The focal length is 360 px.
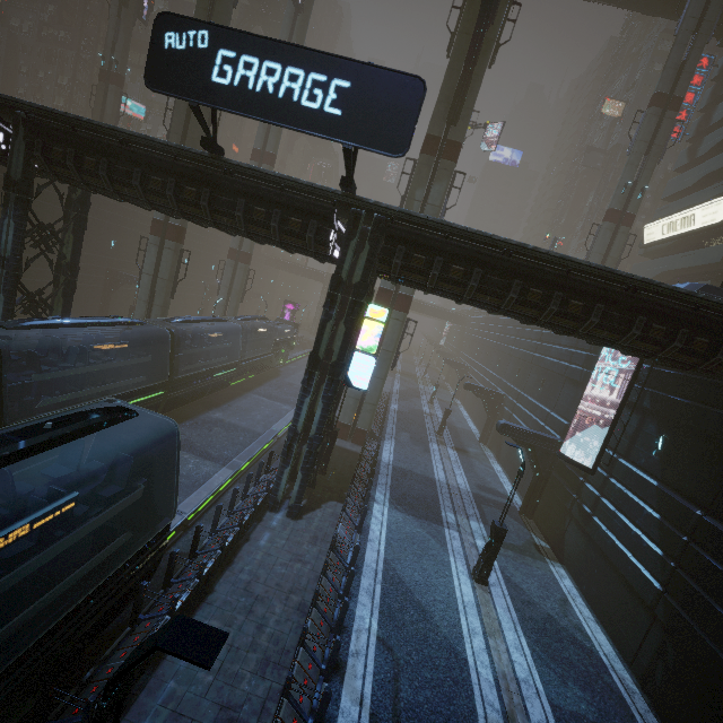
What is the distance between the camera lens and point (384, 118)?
9.56 metres

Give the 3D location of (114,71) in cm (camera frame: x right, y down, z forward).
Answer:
(-2262, -2655, 3312)

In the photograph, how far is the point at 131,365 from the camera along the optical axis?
17609 mm

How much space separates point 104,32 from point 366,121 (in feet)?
228

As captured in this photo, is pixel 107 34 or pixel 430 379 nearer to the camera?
pixel 107 34

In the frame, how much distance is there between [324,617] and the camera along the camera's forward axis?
32.6ft

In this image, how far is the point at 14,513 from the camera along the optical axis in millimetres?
6934

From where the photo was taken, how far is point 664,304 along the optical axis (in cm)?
1127

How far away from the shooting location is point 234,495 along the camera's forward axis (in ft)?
43.5

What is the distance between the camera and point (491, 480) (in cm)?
2488

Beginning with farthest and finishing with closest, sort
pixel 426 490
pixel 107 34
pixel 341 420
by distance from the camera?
1. pixel 107 34
2. pixel 341 420
3. pixel 426 490

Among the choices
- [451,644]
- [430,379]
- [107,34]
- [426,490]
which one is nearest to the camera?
[451,644]

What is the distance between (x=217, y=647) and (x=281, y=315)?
166 feet

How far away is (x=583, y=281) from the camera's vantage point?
37.7 ft

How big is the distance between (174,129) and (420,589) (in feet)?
93.0

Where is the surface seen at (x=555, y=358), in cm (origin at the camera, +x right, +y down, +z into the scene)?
(1344, -20, 2508)

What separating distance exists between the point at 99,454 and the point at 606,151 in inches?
2884

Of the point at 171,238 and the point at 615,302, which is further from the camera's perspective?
the point at 171,238

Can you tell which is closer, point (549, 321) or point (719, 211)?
point (549, 321)

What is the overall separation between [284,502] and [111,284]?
31.5 metres

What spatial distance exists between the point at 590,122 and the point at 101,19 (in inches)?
3271

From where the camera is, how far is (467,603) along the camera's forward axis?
42.2ft

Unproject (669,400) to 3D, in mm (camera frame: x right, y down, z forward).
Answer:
(11762, 1489, 13812)
